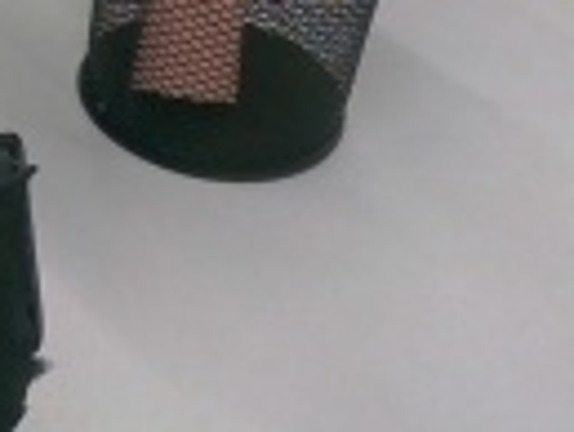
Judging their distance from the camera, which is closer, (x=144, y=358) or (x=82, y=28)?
(x=144, y=358)

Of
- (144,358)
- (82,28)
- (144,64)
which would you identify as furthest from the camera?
(82,28)

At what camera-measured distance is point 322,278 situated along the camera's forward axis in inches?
10.11

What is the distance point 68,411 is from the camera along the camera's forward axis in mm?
211

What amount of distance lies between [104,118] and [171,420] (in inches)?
4.00

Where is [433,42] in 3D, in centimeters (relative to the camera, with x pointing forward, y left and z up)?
(36.9, -5.8, 6.8)

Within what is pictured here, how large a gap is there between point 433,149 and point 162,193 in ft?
0.308

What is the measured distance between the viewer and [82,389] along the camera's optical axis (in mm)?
216

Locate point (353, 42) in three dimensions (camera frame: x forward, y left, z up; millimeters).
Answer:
(268, -19, 49)

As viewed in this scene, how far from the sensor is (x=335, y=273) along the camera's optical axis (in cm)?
25.9

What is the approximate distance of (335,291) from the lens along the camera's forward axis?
0.254m

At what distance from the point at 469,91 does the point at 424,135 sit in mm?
40

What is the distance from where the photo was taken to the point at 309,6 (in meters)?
0.246

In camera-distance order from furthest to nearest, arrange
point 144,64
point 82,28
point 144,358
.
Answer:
point 82,28 → point 144,64 → point 144,358

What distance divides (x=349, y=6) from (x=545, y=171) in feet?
0.341

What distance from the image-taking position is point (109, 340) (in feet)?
0.747

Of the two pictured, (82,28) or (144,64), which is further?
(82,28)

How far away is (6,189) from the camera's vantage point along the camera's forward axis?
0.272 feet

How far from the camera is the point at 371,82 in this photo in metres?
0.337

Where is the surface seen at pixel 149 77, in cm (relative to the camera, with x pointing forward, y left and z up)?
(26.3, 3.7, 3.8)

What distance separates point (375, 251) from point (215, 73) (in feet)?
0.215

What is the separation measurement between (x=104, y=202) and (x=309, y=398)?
7.8 cm
